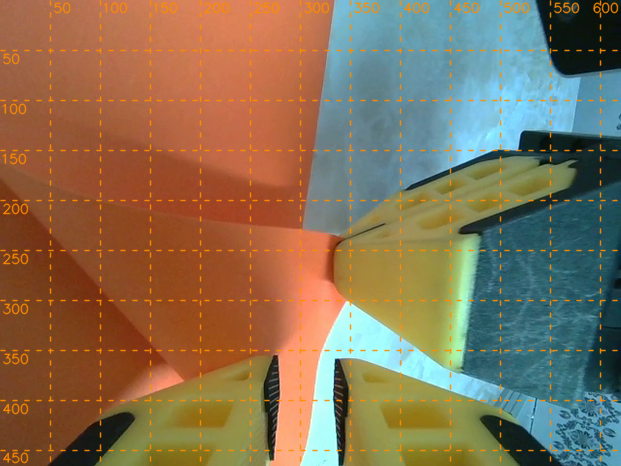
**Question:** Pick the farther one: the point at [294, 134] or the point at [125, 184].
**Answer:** the point at [294, 134]

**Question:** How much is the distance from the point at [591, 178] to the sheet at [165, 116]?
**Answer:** 9.7 cm

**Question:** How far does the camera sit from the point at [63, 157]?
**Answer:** 7.4 cm

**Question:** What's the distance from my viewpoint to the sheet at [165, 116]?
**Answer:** 8.7 cm

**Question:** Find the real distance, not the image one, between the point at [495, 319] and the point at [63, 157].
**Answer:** 9.8 cm

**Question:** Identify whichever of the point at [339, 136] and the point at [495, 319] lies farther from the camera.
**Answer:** the point at [339, 136]

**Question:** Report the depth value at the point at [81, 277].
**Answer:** 7.7 cm

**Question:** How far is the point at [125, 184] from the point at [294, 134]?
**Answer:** 5.4 cm

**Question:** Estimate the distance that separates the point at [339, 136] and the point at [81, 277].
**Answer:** 9.2 cm

